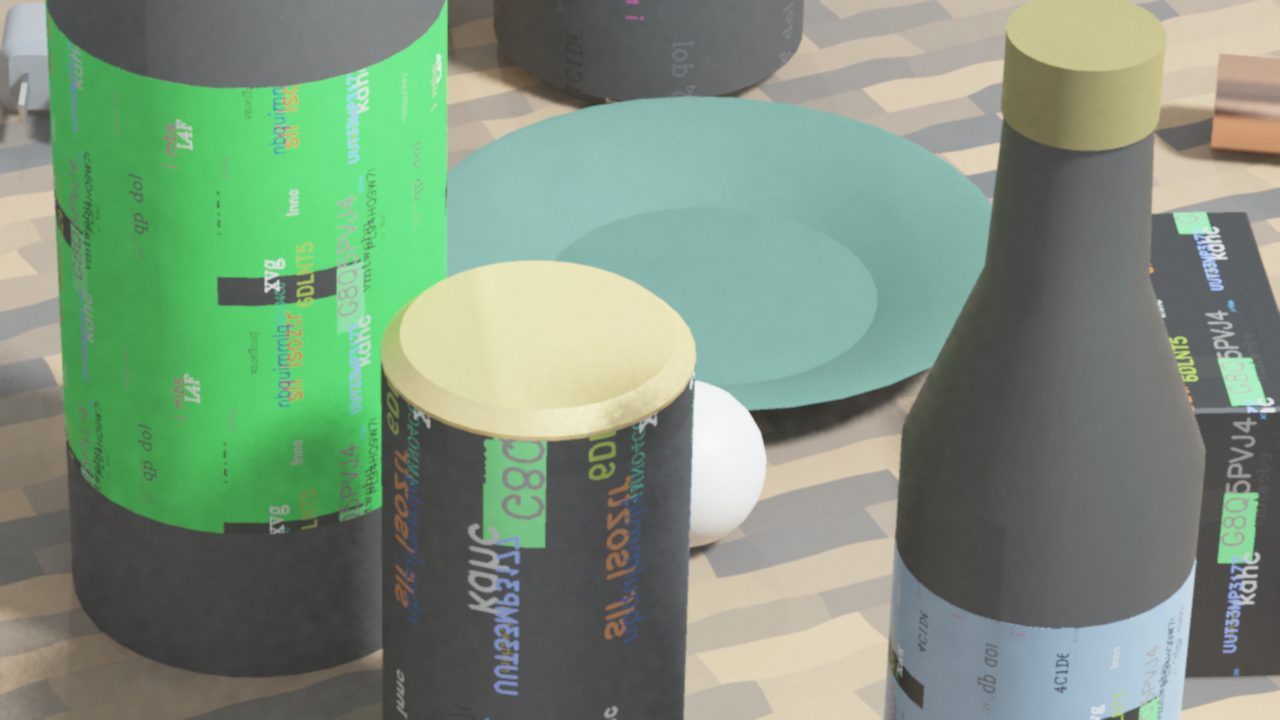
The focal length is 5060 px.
Which lies at the greater depth: the bottle @ x=1054, y=415 or the plate @ x=742, y=233? plate
How far is it from the surface at x=97, y=396 over to the bottle @ x=1054, y=415, in millimetres? Number only. 262
I'd like the distance from the camera to the surface at x=97, y=396. Give it in millimetres. Number only. 1135
Report the depth value at the surface at x=169, y=299. Give it in millimetres. Number only. 1106
